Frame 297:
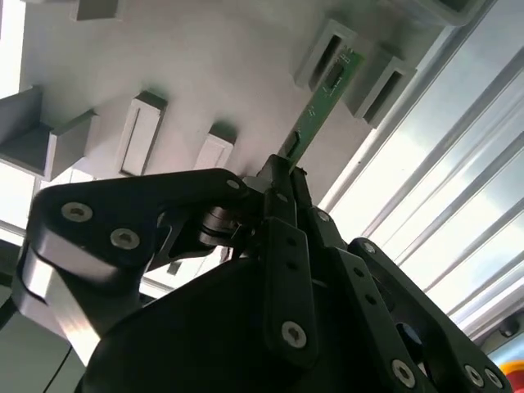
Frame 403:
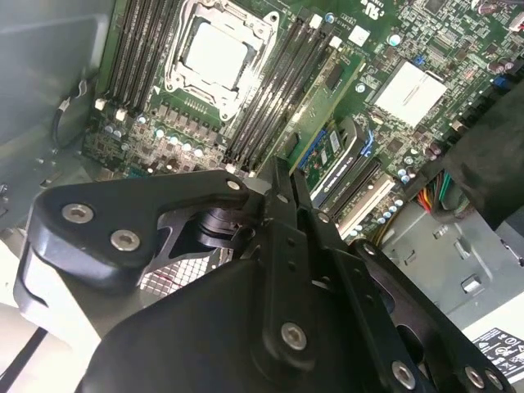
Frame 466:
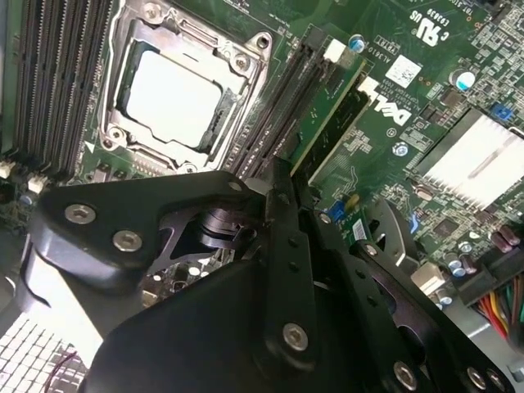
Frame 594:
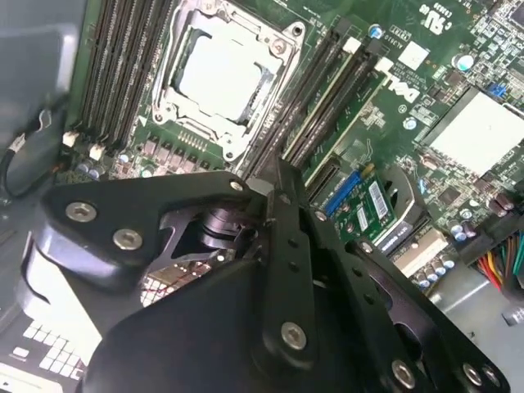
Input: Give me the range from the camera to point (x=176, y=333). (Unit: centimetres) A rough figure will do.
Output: 6 centimetres
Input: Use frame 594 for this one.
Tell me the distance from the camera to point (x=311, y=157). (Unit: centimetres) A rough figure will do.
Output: 23 centimetres
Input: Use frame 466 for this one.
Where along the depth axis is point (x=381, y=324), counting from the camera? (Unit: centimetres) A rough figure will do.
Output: 8 centimetres
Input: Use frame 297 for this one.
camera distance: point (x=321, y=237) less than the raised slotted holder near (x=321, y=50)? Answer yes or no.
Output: Yes
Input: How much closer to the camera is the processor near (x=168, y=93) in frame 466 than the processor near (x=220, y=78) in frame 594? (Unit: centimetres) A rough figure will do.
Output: 3 centimetres
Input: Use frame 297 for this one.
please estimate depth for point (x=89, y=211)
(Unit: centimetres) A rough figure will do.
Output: 8 centimetres
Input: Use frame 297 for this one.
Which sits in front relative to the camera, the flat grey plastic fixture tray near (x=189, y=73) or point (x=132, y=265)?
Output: Point (x=132, y=265)
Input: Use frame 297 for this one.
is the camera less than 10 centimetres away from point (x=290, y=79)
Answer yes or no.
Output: No
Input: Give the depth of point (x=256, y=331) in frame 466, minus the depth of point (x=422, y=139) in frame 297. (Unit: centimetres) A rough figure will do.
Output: -14 centimetres
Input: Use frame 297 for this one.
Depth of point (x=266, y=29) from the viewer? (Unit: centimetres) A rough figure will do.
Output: 17 centimetres
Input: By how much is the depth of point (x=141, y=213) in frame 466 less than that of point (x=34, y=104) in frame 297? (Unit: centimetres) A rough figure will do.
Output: 11 centimetres
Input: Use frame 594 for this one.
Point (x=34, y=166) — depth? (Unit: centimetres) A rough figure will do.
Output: 23 centimetres
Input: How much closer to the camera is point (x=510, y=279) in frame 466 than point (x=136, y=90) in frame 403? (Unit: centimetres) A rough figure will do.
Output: 10 centimetres
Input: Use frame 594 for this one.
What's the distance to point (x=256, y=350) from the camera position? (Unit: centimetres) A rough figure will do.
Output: 6 centimetres
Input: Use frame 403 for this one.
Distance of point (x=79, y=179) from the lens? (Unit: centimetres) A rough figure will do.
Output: 29 centimetres
